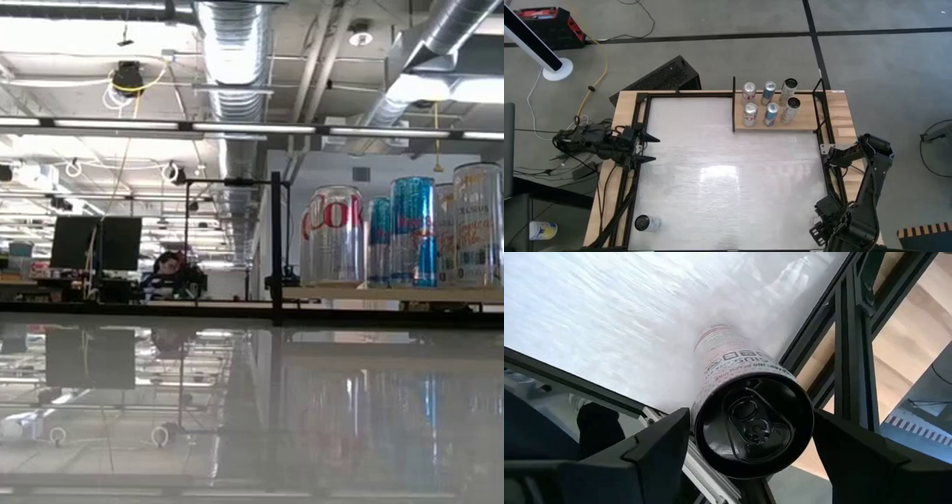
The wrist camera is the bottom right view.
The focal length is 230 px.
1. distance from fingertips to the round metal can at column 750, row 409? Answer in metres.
The round metal can at column 750, row 409 is 0.007 m away.
